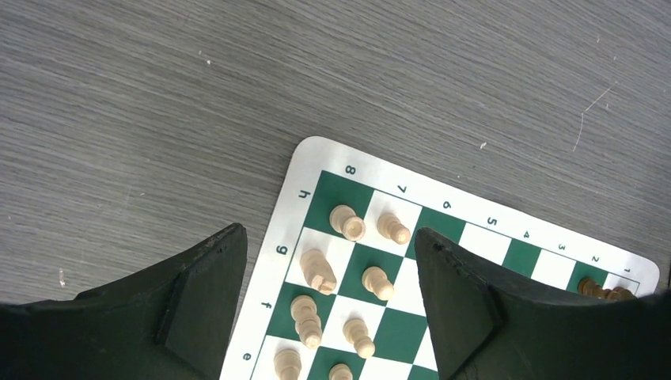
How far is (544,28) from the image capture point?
23.6 centimetres

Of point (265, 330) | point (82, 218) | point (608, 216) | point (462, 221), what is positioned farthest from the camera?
point (608, 216)

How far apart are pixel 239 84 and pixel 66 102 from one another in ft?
0.290

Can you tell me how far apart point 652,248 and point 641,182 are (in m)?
0.061

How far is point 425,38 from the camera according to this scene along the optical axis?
217 mm

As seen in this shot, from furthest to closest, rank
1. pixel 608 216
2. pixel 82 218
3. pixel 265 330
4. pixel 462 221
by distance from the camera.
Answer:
1. pixel 608 216
2. pixel 462 221
3. pixel 265 330
4. pixel 82 218

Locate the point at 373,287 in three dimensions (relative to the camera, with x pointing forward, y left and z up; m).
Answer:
(0.216, -0.024, -0.060)

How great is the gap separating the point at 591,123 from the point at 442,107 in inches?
4.99

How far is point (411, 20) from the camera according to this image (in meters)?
0.213

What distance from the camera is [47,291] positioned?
0.186 metres

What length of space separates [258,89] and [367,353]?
6.74 inches

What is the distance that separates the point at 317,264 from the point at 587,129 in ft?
0.748

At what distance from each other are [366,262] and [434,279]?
111 millimetres

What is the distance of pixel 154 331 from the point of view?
7.5cm

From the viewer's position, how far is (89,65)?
17.6 cm

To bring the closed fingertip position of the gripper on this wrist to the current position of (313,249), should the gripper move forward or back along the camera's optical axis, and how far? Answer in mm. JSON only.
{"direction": "forward", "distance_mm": 68}

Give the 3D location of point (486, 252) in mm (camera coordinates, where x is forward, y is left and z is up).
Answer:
(248, -110, -44)

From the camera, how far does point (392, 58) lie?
214 mm

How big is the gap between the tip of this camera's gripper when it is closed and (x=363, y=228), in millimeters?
47

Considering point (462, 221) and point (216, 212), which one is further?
point (462, 221)

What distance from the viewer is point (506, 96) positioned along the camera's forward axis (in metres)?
0.237

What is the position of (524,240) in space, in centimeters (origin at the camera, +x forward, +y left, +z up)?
(25.5, -14.2, -3.6)

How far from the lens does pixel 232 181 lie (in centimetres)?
20.1

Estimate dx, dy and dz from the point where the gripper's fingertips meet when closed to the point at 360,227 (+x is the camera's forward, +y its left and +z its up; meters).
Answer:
(0.043, -0.016, -0.002)

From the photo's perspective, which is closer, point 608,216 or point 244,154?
point 244,154

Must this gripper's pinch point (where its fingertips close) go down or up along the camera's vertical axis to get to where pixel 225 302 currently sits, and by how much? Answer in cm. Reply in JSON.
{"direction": "down", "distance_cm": 2.2}

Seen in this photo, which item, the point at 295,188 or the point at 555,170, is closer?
the point at 295,188
